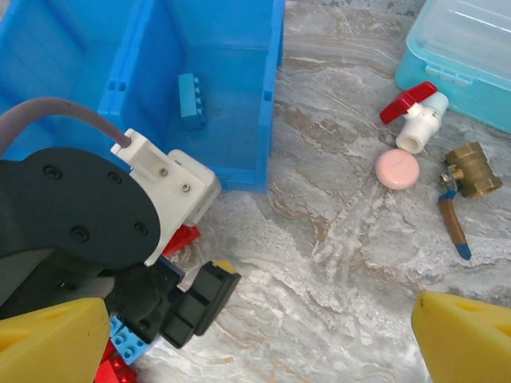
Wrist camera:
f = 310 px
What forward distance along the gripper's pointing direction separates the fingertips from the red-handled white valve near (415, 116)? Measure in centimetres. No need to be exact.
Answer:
30
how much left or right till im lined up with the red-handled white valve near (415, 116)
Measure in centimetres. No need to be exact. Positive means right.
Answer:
19
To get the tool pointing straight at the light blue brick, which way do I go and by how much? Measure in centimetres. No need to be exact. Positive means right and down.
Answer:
[-8, -1]
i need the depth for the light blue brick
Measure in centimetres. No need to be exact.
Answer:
38
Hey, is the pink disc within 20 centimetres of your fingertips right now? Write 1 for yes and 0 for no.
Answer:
0
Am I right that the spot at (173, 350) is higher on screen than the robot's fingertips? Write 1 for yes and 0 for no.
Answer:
0
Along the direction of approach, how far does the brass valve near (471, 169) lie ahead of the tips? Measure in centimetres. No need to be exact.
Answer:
25
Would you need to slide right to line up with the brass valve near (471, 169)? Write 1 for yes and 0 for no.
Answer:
1
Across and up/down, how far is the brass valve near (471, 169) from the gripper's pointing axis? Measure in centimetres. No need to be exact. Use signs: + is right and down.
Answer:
[24, 5]
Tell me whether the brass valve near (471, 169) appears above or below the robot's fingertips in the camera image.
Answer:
above
